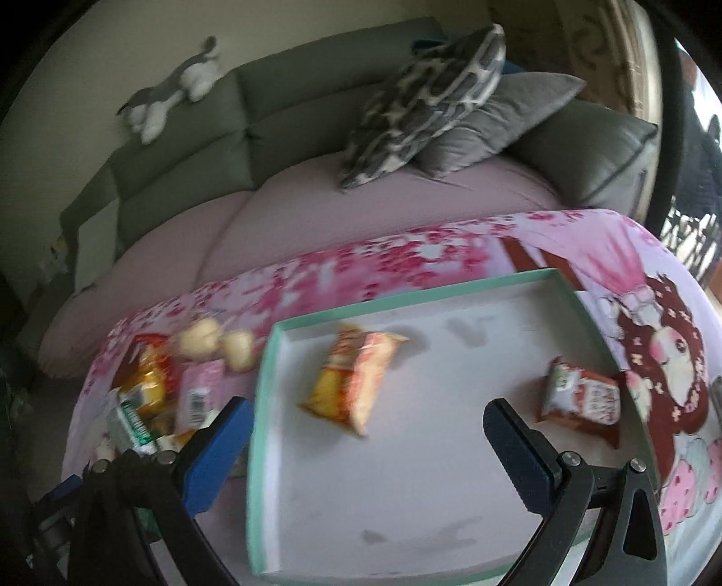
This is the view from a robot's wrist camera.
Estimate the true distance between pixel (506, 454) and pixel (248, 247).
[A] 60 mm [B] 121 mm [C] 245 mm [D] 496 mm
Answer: [D]
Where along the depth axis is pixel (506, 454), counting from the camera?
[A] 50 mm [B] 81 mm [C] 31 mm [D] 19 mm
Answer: [B]
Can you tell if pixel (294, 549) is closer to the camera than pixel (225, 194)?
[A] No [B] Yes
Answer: [B]
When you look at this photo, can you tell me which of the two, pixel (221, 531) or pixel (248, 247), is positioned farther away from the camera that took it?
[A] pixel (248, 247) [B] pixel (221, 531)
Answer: [A]
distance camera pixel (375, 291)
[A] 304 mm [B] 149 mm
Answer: [A]
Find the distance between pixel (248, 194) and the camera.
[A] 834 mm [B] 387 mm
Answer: [A]
